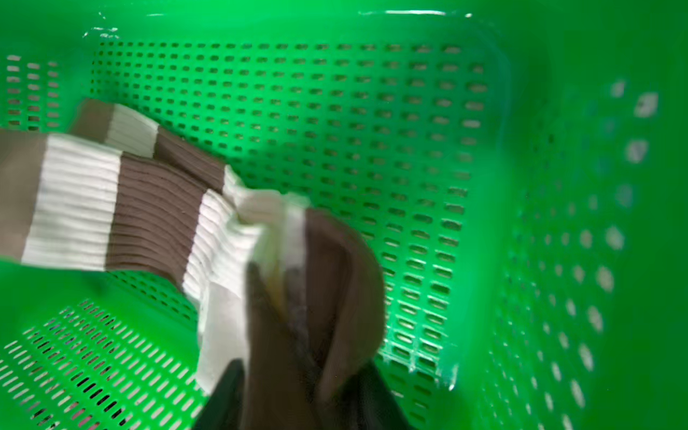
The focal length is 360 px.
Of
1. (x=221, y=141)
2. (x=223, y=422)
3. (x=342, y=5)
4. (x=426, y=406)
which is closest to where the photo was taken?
(x=223, y=422)

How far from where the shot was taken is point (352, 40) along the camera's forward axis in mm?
165

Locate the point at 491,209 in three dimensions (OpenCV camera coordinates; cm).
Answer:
(5.8, -0.3, 15.5)

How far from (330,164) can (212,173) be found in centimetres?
7.4

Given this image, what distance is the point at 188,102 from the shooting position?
214 millimetres

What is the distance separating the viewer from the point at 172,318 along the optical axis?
0.811ft

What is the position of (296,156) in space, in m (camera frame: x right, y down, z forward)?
(-0.026, -0.029, 0.189)

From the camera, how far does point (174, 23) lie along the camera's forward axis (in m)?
0.207

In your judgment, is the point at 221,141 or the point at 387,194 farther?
the point at 221,141

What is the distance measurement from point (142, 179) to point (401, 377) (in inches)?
6.97

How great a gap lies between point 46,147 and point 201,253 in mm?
111

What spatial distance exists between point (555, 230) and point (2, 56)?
33.8cm

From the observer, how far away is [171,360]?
0.743 ft

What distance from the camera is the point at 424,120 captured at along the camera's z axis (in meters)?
0.160

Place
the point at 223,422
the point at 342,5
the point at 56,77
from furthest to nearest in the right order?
the point at 56,77
the point at 342,5
the point at 223,422

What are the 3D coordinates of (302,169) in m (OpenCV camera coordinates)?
(-0.022, -0.023, 0.189)

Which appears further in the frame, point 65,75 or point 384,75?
point 65,75

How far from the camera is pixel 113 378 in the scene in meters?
0.217

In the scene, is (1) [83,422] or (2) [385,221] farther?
(1) [83,422]

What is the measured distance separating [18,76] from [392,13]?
0.274m

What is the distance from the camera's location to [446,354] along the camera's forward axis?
6.86 inches

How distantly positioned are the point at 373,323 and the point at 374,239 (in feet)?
0.283

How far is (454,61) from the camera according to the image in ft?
0.493
